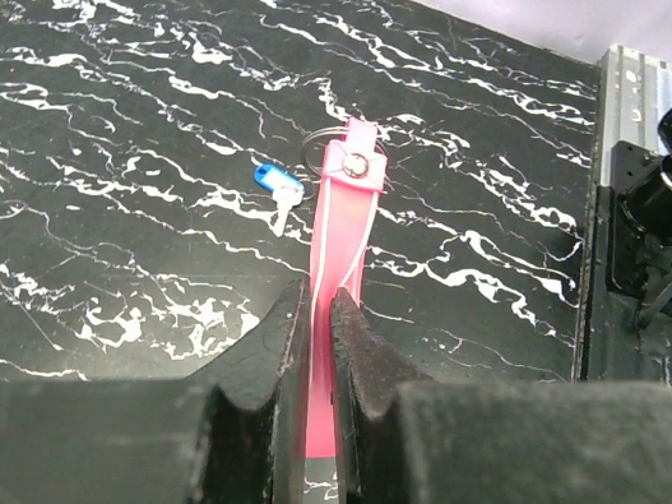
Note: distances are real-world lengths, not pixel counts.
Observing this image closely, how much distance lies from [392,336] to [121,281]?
8.06 inches

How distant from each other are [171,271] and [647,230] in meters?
0.428

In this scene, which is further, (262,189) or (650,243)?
(650,243)

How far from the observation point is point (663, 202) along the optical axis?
0.444m

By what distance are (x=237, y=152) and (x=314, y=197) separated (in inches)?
3.21

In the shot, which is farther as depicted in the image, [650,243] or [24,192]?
[650,243]

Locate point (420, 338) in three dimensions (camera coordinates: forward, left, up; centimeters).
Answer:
(38.5, -6.4, -6.6)

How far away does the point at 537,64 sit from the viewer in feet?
1.988

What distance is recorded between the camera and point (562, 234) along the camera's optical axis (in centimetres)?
46.7

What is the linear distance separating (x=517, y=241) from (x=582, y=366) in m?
0.117

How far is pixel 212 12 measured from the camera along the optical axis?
1.800 ft

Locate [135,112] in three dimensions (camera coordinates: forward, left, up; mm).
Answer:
(452, 185, 128)

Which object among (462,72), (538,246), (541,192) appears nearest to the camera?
(538,246)

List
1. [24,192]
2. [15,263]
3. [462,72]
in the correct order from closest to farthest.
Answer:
[15,263]
[24,192]
[462,72]

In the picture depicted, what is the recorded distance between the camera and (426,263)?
0.422 metres

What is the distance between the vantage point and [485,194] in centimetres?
47.6

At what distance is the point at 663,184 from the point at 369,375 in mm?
462

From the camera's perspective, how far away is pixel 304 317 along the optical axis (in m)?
0.122

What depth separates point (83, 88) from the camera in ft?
1.495

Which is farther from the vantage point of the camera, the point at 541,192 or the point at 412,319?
the point at 541,192

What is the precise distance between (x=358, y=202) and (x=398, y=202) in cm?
30.7

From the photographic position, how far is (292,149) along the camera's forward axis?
1.515ft

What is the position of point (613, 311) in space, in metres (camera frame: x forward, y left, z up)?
(0.431, -0.238, -0.051)
